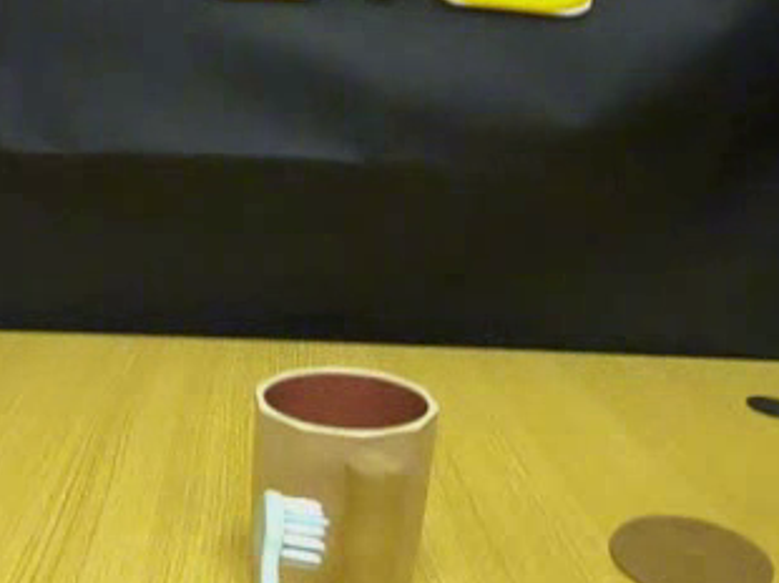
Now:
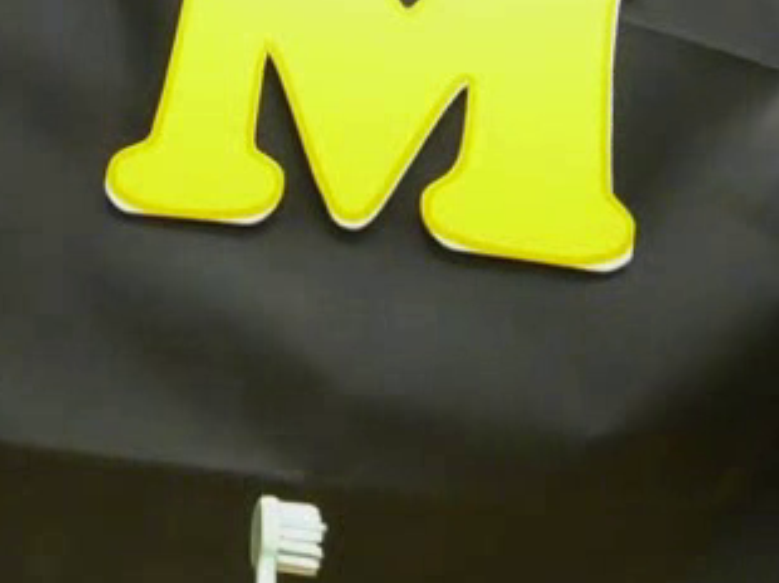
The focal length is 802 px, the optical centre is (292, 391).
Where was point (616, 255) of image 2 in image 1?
[578, 3]
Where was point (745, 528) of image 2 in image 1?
[707, 215]
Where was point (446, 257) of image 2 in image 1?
[452, 9]
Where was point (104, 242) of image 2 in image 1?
[207, 16]
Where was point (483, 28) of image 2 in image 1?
out of view
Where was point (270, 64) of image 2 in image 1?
out of view
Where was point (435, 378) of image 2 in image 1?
[450, 94]
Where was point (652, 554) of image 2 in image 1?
[631, 228]
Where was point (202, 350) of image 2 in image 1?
[283, 84]
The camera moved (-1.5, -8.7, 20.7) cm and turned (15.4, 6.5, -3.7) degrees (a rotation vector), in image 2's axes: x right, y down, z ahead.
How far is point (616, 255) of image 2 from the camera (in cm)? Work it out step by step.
Same point in image 1: (578, 3)
Lens distortion: too large to triangulate
Depth ≈ 46.8 cm
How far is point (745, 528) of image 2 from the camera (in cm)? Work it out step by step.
Same point in image 1: (707, 215)
Lens distortion: too large to triangulate
Depth ≈ 49.6 cm
